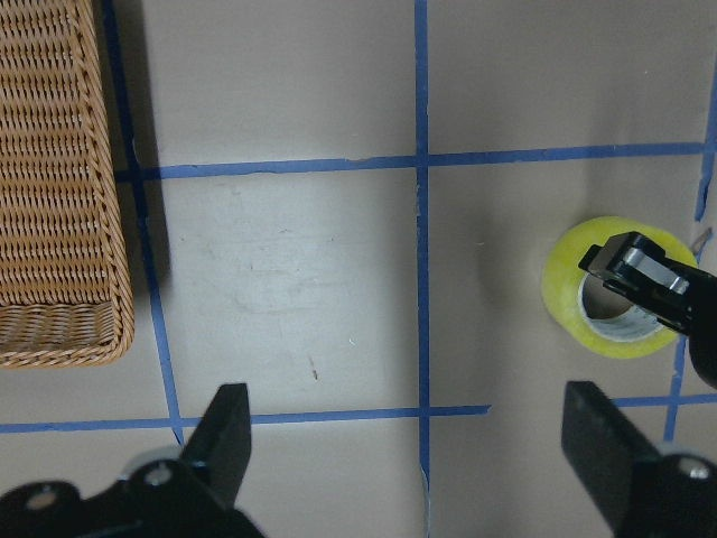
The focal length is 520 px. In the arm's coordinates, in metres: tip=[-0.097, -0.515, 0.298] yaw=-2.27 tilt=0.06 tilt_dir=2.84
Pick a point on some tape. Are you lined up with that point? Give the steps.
Tape: at (631, 335)
Where the gripper would land: (380, 222)
Gap right in the image ≈ 0.202 m
Gap up in the image ≈ -0.091 m
Image right, in the arm's axes = (cos(yaw), sin(yaw)) = (cos(-2.27), sin(-2.27)) = (-0.644, -0.765)
Image up, in the arm's axes = (-sin(yaw), cos(yaw)) = (0.765, -0.644)
Move = gap right × image right + gap up × image up = 0.202 × (-0.644, -0.765) + (-0.091) × (0.765, -0.644) = (-0.200, -0.096) m
New position = tip + move = (-0.097, -0.515) + (-0.200, -0.096) = (-0.297, -0.611) m
Distance to move = √((-0.200)² + (-0.096)²) = 0.222 m
Lined up (within 0.02 m)? 0.222 ≥ 0.02, so no
